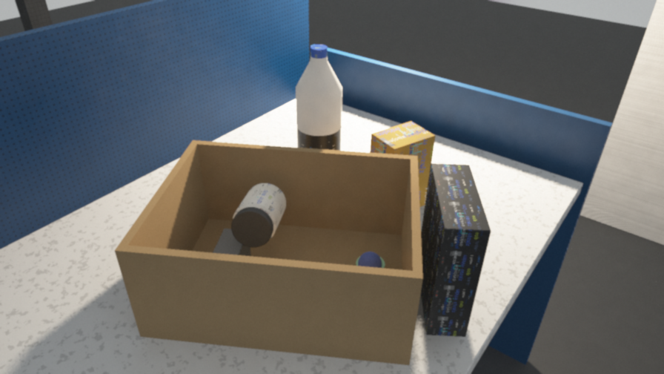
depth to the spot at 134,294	71.1 cm
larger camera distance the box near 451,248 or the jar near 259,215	the jar
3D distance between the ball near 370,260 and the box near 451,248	18.0 cm
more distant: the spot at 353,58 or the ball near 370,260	the spot at 353,58
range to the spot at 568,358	154.2 cm
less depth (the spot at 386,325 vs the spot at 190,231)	the spot at 386,325
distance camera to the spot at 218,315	71.5 cm
